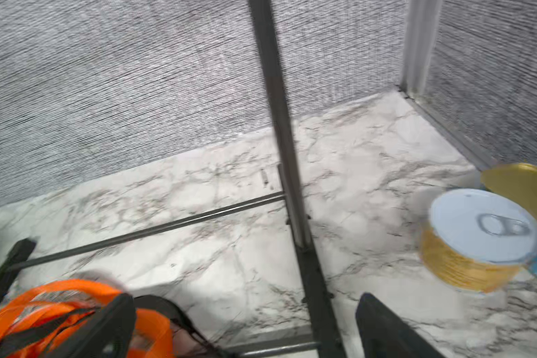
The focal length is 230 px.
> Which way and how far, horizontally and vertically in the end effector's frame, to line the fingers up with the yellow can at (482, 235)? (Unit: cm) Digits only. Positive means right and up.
(21.0, -4.8)
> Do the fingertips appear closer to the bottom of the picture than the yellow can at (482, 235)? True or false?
true
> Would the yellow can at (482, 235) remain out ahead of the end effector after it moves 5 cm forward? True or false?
true
